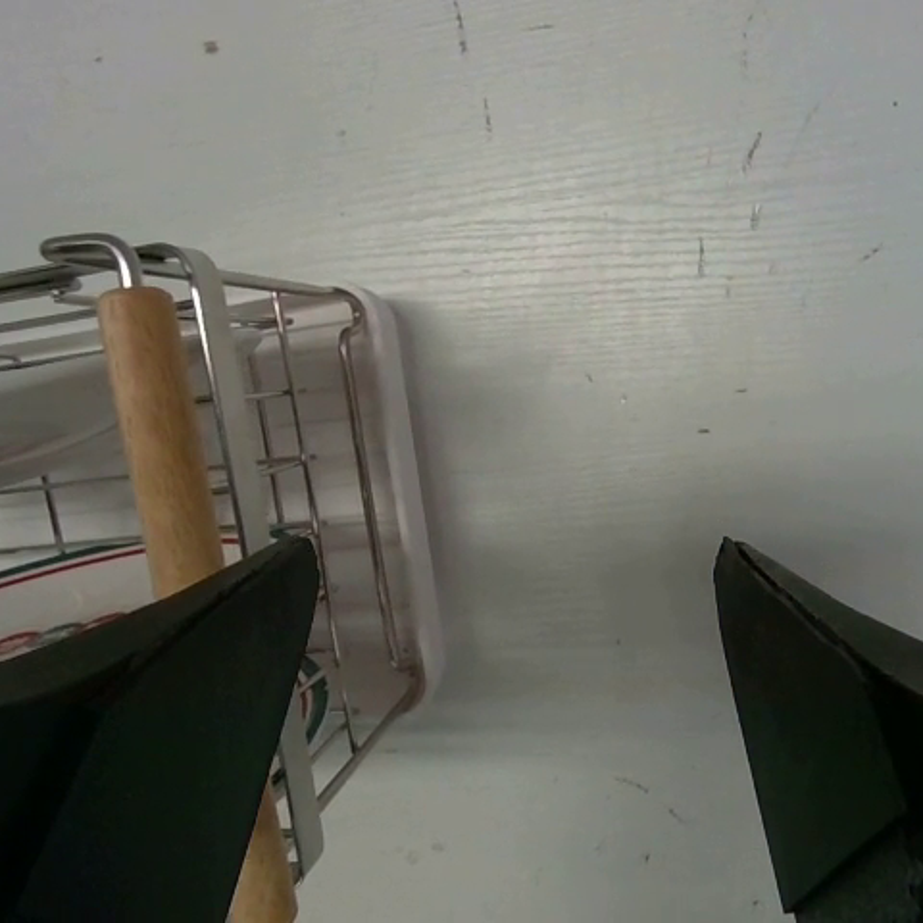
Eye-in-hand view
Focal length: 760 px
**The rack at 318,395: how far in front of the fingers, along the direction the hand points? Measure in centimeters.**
Roughly 14.8 centimeters ahead of the tips.

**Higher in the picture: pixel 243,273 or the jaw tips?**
Pixel 243,273 is higher in the picture.

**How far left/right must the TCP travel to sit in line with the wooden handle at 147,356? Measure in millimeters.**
About 74 millimeters to the left, I think.

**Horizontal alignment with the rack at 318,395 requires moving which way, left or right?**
Confirmed: left.

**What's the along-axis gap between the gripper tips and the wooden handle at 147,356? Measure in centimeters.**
Approximately 3.0 centimeters.

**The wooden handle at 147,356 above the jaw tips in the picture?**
Yes.

